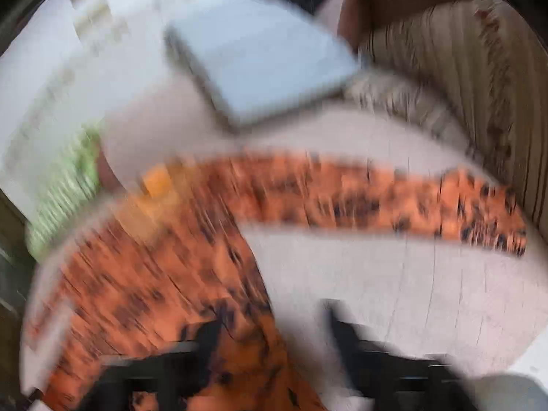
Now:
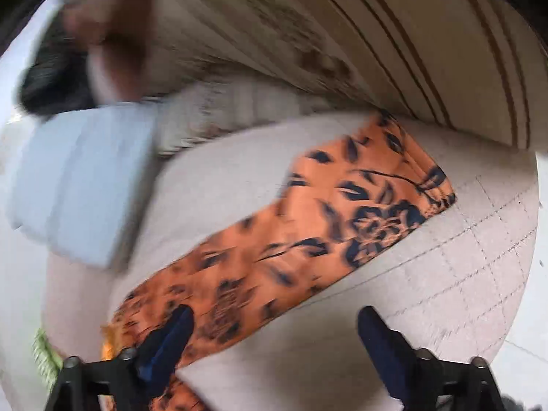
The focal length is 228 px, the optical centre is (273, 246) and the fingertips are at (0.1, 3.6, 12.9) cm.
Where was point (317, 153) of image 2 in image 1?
[470, 175]
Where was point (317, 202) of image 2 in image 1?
[458, 196]
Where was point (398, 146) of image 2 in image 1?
[509, 208]
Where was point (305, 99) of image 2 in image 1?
[472, 148]
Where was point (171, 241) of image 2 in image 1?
[322, 145]
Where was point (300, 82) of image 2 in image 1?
[478, 136]
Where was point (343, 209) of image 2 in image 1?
[469, 210]
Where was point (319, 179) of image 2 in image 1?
[464, 188]
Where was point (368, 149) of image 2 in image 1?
[492, 198]
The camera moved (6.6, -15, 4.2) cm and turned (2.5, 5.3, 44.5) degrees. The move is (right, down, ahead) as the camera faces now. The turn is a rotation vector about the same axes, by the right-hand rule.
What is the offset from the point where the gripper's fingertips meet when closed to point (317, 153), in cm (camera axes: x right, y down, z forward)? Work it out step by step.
Same point in image 1: (470, 175)
Lens distortion: too large to triangulate
Depth: about 19.0 cm
Right of the camera: about 4.0 cm
Down from the camera: about -8.4 cm
From the fingertips = (right, down, depth) - fingertips = (4.0, -8.4, 19.0) - (0.1, 3.6, 12.9) = (3.9, -12.0, 6.1) cm
Between the fingers? no
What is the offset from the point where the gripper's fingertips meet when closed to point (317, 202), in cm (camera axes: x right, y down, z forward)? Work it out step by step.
Same point in image 1: (458, 196)
Lens distortion: too large to triangulate
Depth: about 18.3 cm
Right of the camera = (x - centre x) * depth / focal length = (317 - 273) * 18.3 / 228 = 3.5 cm
Down from the camera = (y - centre y) * depth / focal length = (202 - 246) * 18.3 / 228 = -3.5 cm
From the fingertips = (right, down, depth) - fingertips = (3.5, -3.5, 18.3) - (0.1, 3.6, 12.9) = (3.4, -7.1, 5.4) cm
Between the fingers? no
